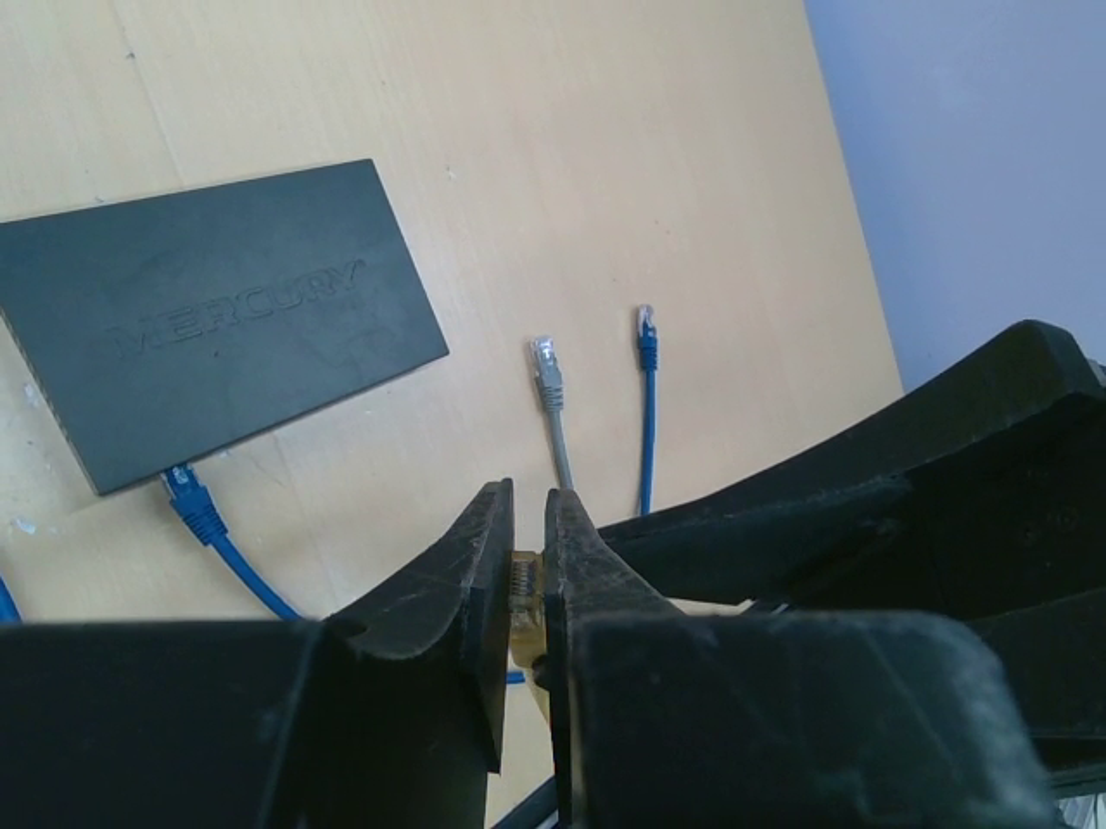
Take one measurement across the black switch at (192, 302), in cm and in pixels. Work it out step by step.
Real size ≈ 15.8 cm
Edges: (32, 369), (396, 219)
Size in the image = √((396 − 32)² + (369 − 219)²) = 394 px
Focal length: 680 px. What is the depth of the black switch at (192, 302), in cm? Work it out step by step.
Distance = focal length × real size ÷ size in the image = 680 × 15.8 ÷ 394 = 27.3 cm
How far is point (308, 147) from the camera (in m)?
0.32
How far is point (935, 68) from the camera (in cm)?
59.7
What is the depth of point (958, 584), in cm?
14.5
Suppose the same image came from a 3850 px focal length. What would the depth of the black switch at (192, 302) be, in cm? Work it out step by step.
Distance = focal length × real size ÷ size in the image = 3850 × 15.8 ÷ 394 = 154.4 cm
